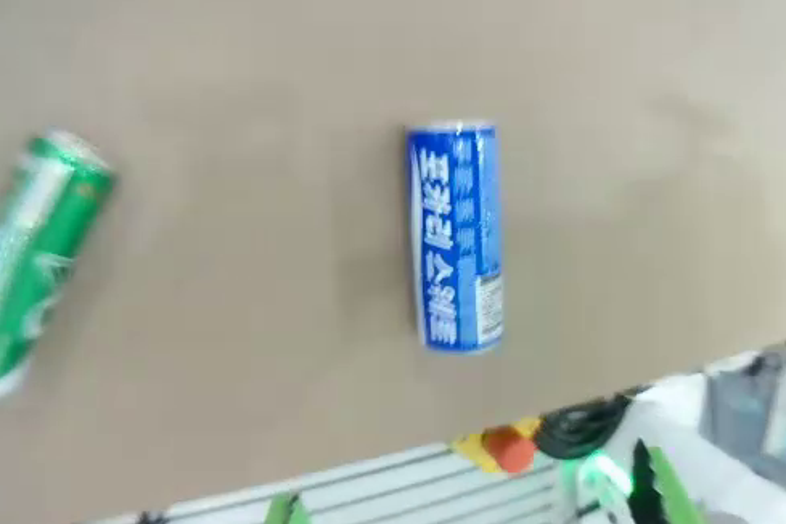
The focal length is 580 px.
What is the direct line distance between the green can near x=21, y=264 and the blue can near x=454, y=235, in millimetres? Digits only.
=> 225
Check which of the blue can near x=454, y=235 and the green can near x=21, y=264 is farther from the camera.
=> blue can
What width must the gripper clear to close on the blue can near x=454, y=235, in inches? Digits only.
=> 2.0
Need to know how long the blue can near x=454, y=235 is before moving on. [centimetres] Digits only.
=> 12.9
